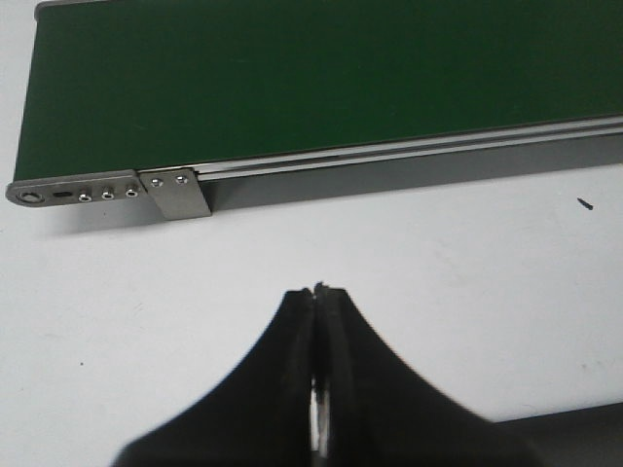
**Question:** From the camera's point of view, is the point at (537, 153) or the point at (384, 392) farther away?
**Answer:** point at (537, 153)

**Question:** From the camera's point of view, is the point at (439, 49) or the point at (149, 169) farther away?
**Answer:** point at (439, 49)

**Question:** I'd like the distance from the camera to the point at (383, 225). Use cm.
**Answer:** 36.9

**Question:** Tell me how far into the scene the point at (596, 396) sits, measured from the camera. Use cm.
**Answer:** 31.7

